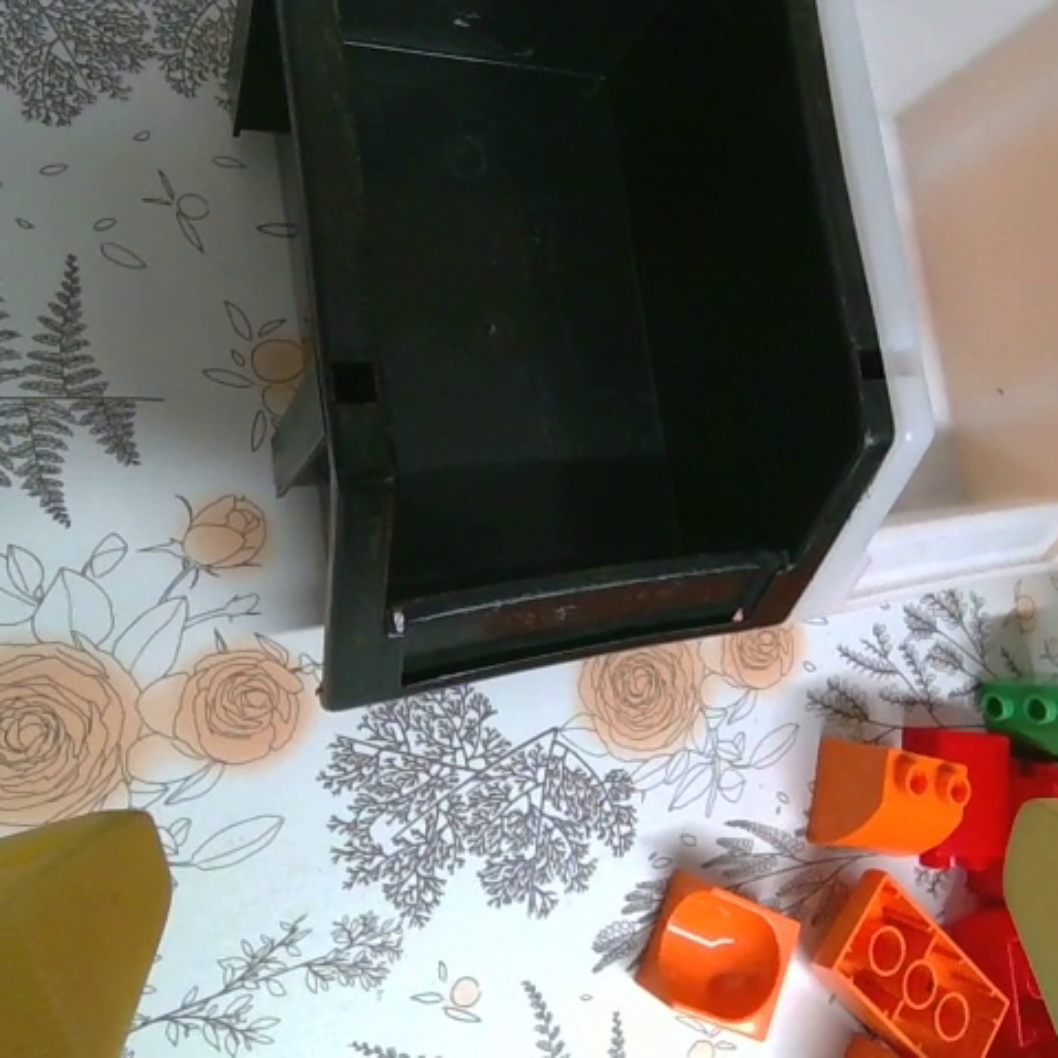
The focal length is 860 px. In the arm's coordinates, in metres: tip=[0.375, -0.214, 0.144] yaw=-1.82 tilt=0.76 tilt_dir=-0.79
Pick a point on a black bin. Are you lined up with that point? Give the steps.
Black bin: at (589, 417)
Where the gripper would land if lowered straight down: (353, 759)
Error right in the image ≈ 0.060 m
Error up in the image ≈ 0.091 m
Image right, in the arm's axes = (cos(yaw), sin(yaw)) = (cos(-1.82), sin(-1.82)) = (-0.247, -0.969)
Image up, in the arm's axes = (-sin(yaw), cos(yaw)) = (0.969, -0.247)
Move = error right * image right + error up * image up = 0.060 * (-0.247, -0.969) + 0.091 * (0.969, -0.247) = (0.073, -0.081) m
Target = tip + move = (0.375, -0.214) + (0.073, -0.081) = (0.448, -0.295) m
Distance to move = sqrt(0.073^2 + (-0.081)^2) = 0.109 m
Lined up (within 0.02 m)? 0.109 >= 0.02, so no
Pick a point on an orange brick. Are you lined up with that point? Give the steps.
Orange brick: at (887, 959)
Where the gripper would land if lowered straight down: (353, 759)
Error right in the image ≈ 0.149 m
Error up in the image ≈ -0.062 m
Image right, in the arm's axes = (cos(yaw), sin(yaw)) = (cos(-1.82), sin(-1.82)) = (-0.247, -0.969)
Image up, in the arm's axes = (-sin(yaw), cos(yaw)) = (0.969, -0.247)
Move = error right * image right + error up * image up = 0.149 * (-0.247, -0.969) + (-0.062) * (0.969, -0.247) = (-0.097, -0.129) m
Target = tip + move = (0.375, -0.214) + (-0.097, -0.129) = (0.278, -0.343) m
Distance to move = sqrt((-0.097)^2 + (-0.129)^2) = 0.161 m
Lined up (within 0.02 m)? 0.161 >= 0.02, so no
